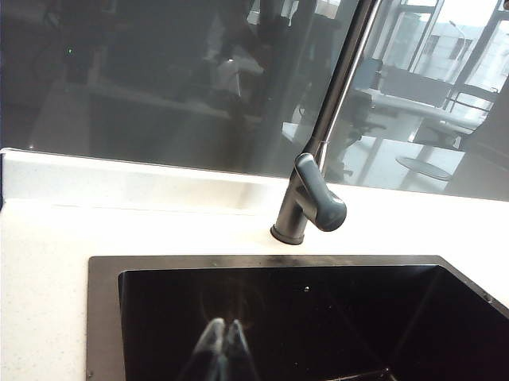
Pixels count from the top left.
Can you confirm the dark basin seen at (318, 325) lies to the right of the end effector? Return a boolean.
True
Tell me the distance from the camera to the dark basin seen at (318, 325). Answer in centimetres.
48.6
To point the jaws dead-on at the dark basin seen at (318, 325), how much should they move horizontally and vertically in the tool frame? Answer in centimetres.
right by 8.3, then down by 31.5
